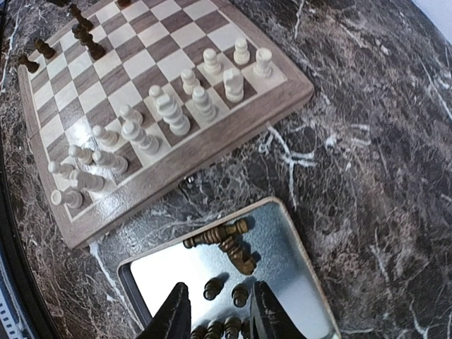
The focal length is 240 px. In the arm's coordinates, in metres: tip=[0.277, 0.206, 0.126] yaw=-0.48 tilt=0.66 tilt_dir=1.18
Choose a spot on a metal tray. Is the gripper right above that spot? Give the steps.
Metal tray: at (150, 275)
Spot straight below the gripper: (229, 258)
Offset right in the image ≈ -0.077 m
Offset up in the image ≈ -0.023 m
Image right, in the arm's axes = (cos(yaw), sin(yaw)) = (cos(-0.48), sin(-0.48)) = (0.887, -0.462)
Image up, in the arm's axes = (-sin(yaw), cos(yaw)) = (0.462, 0.887)
Move = offset right × image right + offset up × image up = -0.077 × (0.887, -0.462) + (-0.023) × (0.462, 0.887) = (-0.079, 0.015) m
Target = tip + move = (0.277, 0.206) + (-0.079, 0.015) = (0.198, 0.221) m
Length of the move = √((-0.079)² + 0.015²) = 0.080 m
Lined up (within 0.02 m)? 0.080 ≥ 0.02, so no
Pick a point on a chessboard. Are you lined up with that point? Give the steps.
Chessboard: at (152, 39)
Spot straight below the gripper: (229, 258)
Offset right in the image ≈ -0.081 m
Offset up in the image ≈ 0.222 m
Image right, in the arm's axes = (cos(yaw), sin(yaw)) = (cos(-0.48), sin(-0.48)) = (0.887, -0.462)
Image up, in the arm's axes = (-sin(yaw), cos(yaw)) = (0.462, 0.887)
Move = offset right × image right + offset up × image up = -0.081 × (0.887, -0.462) + 0.222 × (0.462, 0.887) = (0.031, 0.234) m
Target = tip + move = (0.277, 0.206) + (0.031, 0.234) = (0.308, 0.440) m
Length of the move = √(0.031² + 0.234²) = 0.236 m
Lined up (within 0.02 m)? 0.236 ≥ 0.02, so no
